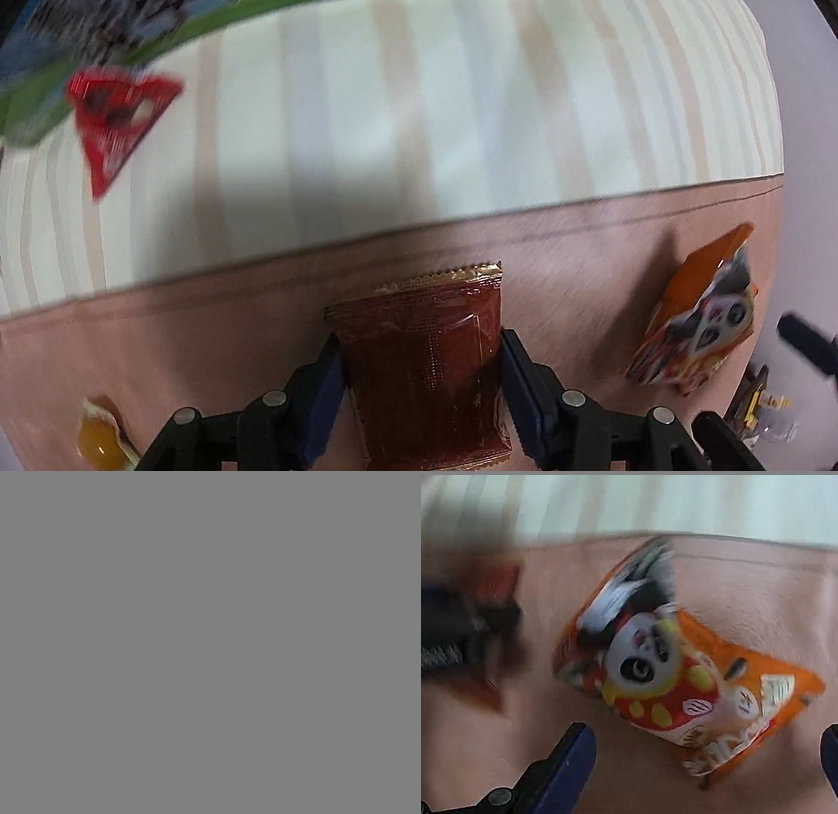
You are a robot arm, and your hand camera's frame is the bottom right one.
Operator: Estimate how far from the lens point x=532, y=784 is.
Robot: roughly 83 mm
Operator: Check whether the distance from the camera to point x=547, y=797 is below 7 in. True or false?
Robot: true
